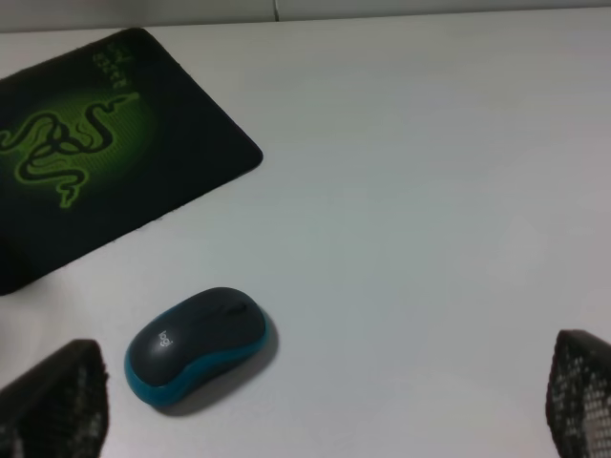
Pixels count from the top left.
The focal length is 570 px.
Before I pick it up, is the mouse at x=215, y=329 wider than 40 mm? Yes
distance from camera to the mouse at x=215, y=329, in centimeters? 38 cm
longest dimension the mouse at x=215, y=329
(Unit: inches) 4 in
